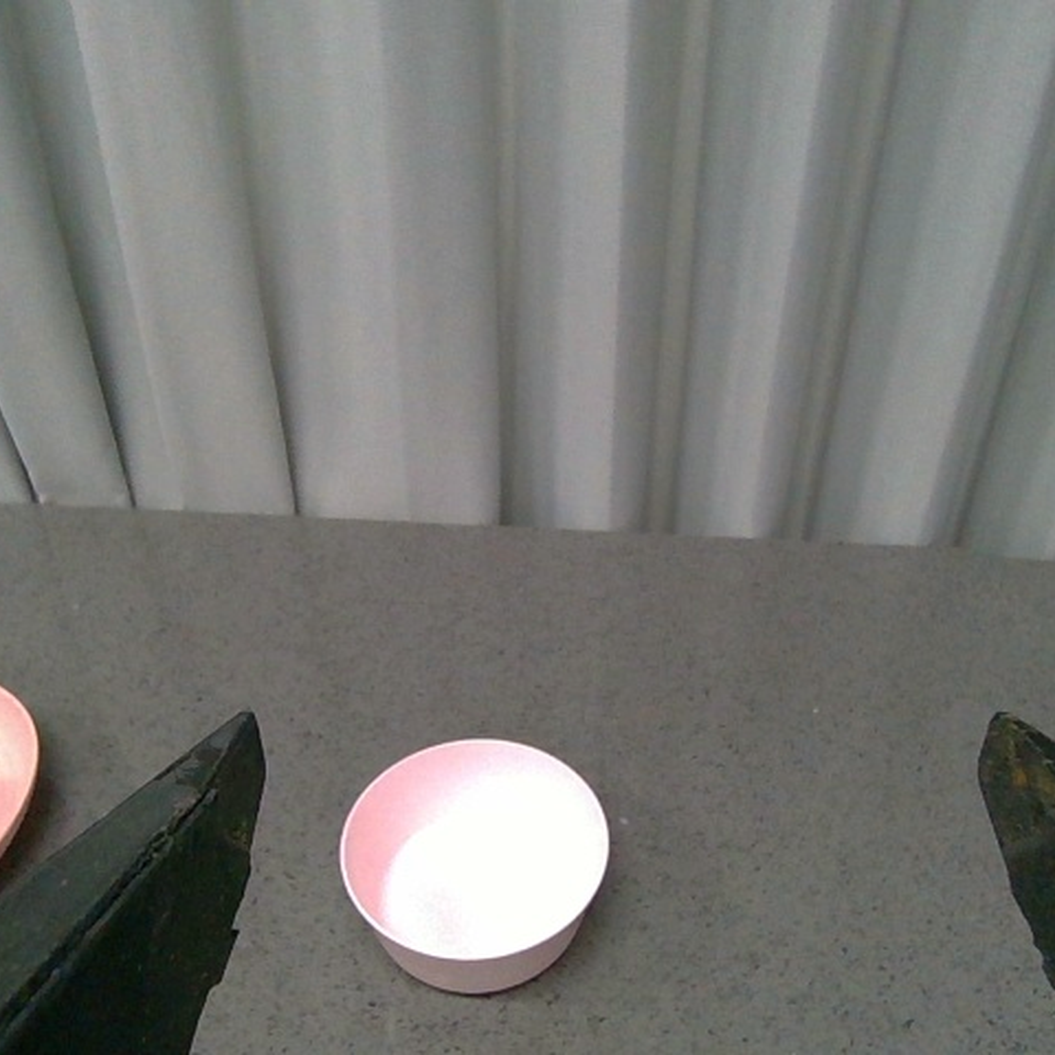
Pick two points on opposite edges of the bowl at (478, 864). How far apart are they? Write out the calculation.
Actual size ≈ 12.0 cm
Edges: (409, 975), (529, 747)
Size in pixels = sqrt((529 - 409)^2 + (975 - 747)^2) = 258 px
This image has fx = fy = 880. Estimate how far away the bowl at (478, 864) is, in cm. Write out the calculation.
Distance = focal length * actual size / size in pixels = 880 * 12.0 / 258 = 40.9 cm
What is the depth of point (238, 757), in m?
0.092
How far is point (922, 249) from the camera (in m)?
0.627
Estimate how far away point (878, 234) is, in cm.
64.1
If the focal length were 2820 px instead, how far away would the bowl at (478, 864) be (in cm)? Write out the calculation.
Distance = focal length * actual size / size in pixels = 2820 * 12.0 / 258 = 131.2 cm
